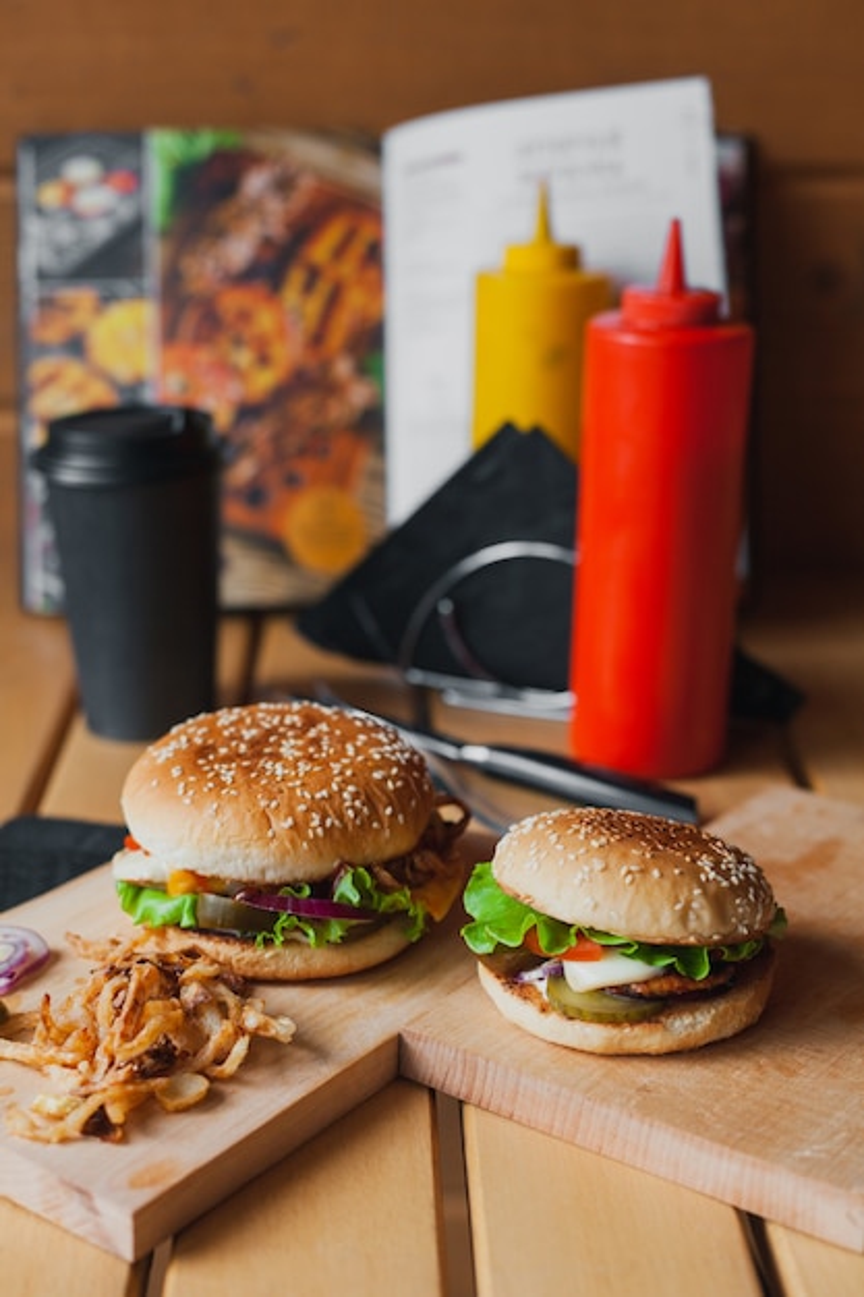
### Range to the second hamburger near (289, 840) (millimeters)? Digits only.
934

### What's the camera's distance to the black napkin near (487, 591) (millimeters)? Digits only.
1229

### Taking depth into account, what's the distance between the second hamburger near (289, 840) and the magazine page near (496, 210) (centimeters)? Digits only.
47.7

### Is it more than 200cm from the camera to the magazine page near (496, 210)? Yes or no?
No

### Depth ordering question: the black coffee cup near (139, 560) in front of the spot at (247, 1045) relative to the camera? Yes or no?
No

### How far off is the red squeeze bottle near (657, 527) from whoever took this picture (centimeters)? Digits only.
111.0

